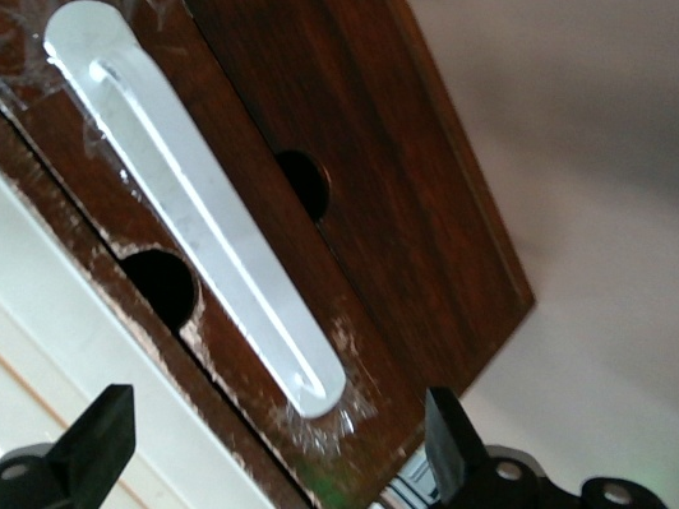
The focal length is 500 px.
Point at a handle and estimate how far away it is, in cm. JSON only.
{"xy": [124, 91], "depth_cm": 18.8}
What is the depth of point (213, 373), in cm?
23.3
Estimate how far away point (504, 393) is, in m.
0.493
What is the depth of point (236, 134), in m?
0.223
